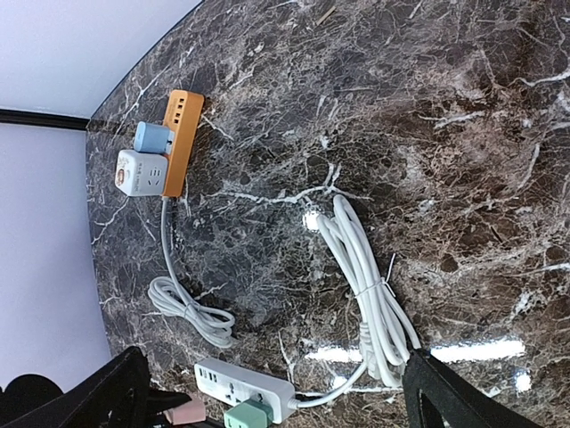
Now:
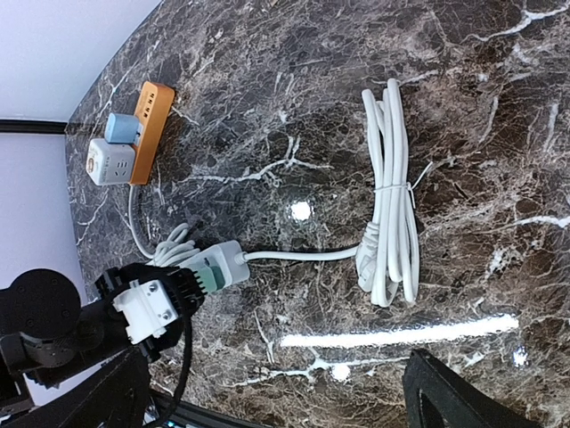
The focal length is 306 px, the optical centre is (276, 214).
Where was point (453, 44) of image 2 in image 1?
[501, 86]
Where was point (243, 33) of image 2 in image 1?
[285, 50]
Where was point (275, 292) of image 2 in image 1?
[302, 315]
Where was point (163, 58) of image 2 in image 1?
[197, 66]
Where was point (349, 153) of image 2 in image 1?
[390, 187]
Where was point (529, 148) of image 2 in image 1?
[564, 197]
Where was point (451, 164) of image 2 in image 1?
[490, 207]
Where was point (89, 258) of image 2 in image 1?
[104, 258]
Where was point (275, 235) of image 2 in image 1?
[307, 261]
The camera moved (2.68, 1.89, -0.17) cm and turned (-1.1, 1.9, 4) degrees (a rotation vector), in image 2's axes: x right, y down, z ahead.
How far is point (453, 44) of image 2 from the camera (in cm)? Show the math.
Match in image 1: (501, 86)
Lens distortion: too large to triangulate
Estimated depth ≈ 20.2 cm
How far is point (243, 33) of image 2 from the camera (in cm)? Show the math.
Match in image 1: (285, 50)
Lens distortion: too large to triangulate
Estimated depth ≈ 32.8 cm
